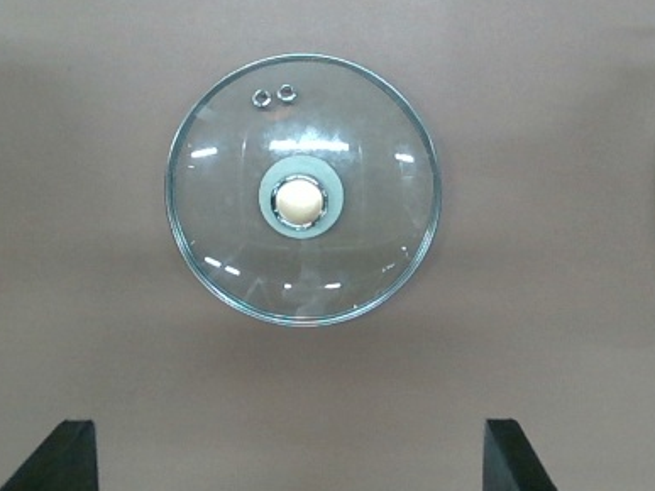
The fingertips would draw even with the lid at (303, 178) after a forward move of 14 inches.
